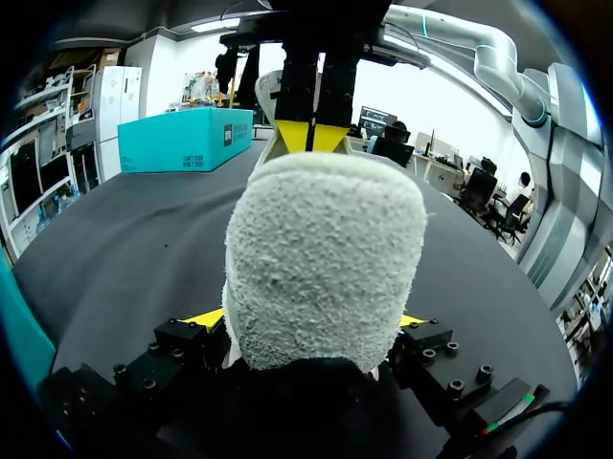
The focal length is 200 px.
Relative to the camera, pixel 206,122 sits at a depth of 323 millimetres.
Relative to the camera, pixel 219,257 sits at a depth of 175 millimetres.
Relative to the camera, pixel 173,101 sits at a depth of 2351 millimetres.
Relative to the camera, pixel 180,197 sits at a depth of 268 millimetres.
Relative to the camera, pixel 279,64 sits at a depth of 2202 millimetres.
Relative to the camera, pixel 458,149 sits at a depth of 2830 millimetres.
